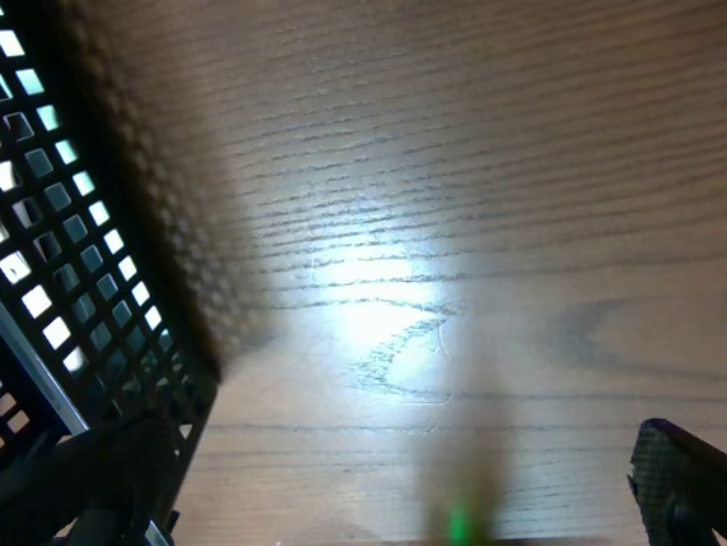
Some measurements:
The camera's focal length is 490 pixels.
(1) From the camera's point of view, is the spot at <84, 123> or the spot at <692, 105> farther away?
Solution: The spot at <84, 123>
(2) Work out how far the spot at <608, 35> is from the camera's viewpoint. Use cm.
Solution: Roughly 15.8 cm
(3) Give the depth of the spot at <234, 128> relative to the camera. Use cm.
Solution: Roughly 19.7 cm
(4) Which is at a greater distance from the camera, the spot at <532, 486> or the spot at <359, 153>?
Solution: The spot at <532, 486>
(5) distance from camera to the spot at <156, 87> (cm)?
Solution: Roughly 19.4 cm
